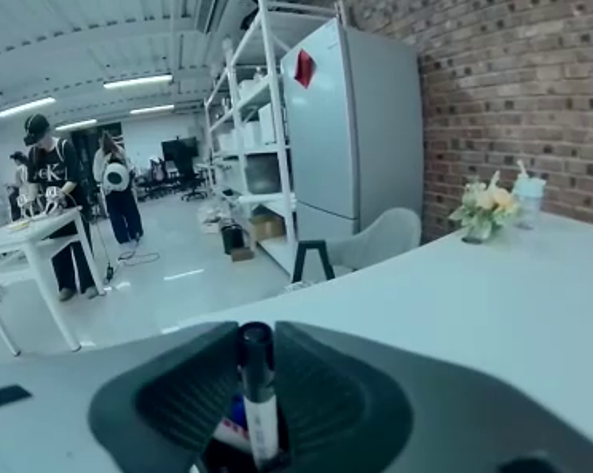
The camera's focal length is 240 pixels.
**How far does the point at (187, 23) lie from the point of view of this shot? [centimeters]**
218.8 centimeters

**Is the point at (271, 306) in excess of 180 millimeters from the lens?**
Yep

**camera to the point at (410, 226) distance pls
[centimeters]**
69.4 centimeters

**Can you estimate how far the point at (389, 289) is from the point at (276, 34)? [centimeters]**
178.6 centimeters

